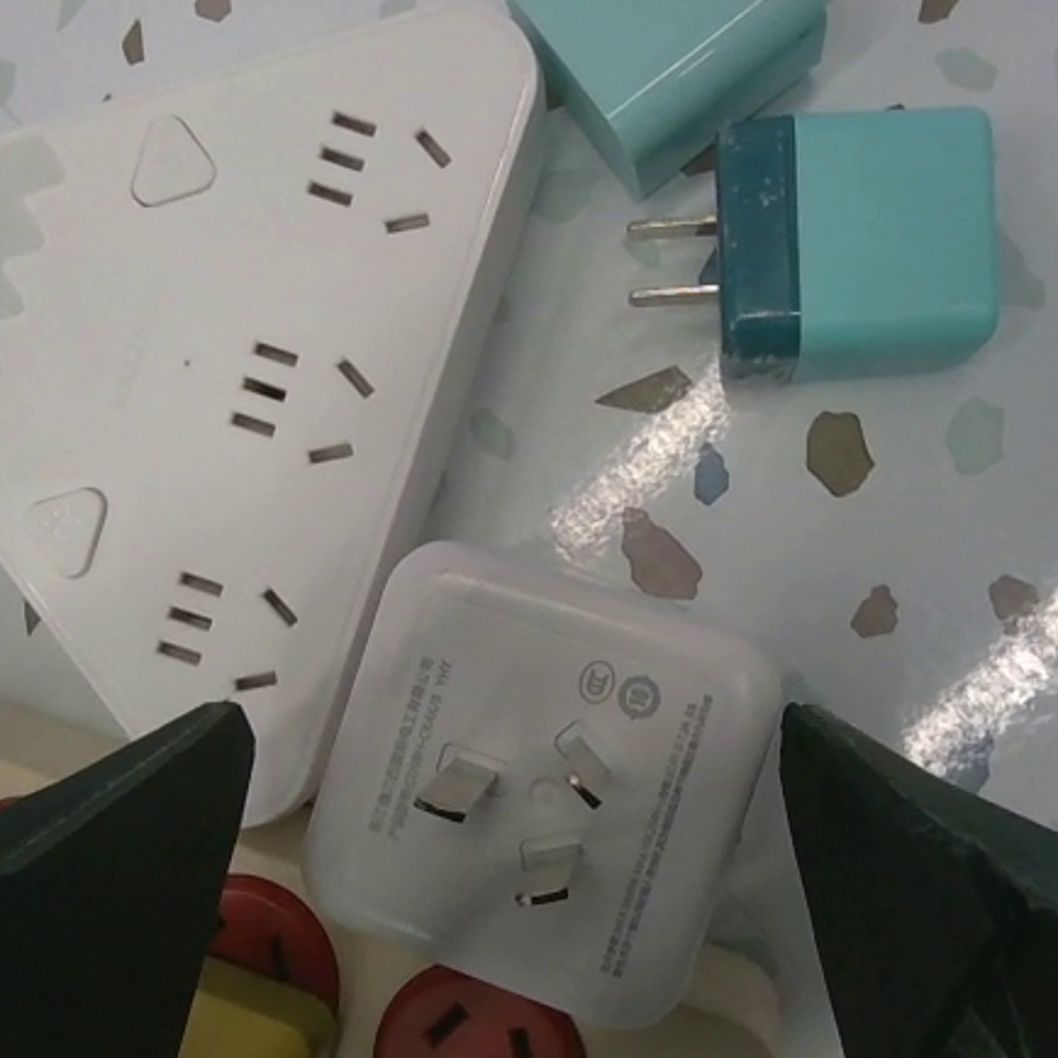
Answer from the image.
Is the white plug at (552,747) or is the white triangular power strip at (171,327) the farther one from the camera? the white triangular power strip
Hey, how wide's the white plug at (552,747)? 5.4 cm
